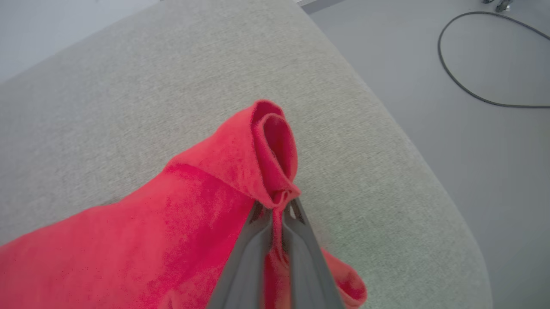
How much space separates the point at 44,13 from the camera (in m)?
0.355

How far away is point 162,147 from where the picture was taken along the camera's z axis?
0.197 meters

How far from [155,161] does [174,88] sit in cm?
8.3

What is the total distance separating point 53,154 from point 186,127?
13.9 cm

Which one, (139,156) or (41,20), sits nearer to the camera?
(139,156)

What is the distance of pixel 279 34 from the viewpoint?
0.828ft

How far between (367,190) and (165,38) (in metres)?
0.291

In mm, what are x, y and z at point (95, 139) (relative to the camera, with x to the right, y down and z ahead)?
(-177, -14, 206)

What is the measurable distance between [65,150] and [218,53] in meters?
0.187

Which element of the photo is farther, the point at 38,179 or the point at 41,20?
the point at 41,20

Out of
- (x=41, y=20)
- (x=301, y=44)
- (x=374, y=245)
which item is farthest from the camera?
(x=41, y=20)

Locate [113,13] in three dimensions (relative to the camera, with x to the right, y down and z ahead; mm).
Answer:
(-305, -265, 388)

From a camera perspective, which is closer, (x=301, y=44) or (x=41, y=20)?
(x=301, y=44)

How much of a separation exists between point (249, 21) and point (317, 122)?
17.1 centimetres

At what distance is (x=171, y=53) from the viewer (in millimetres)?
250

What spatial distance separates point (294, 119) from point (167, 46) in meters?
0.187

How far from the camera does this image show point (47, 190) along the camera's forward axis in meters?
0.190

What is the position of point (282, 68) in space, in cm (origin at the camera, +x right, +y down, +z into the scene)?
(0.9, -9.1, 22.9)

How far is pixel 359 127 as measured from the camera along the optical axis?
198 millimetres

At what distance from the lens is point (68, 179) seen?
192 mm

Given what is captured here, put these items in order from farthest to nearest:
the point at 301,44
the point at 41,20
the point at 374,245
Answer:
the point at 41,20, the point at 301,44, the point at 374,245

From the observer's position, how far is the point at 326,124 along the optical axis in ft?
0.656

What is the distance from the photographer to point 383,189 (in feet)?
0.556
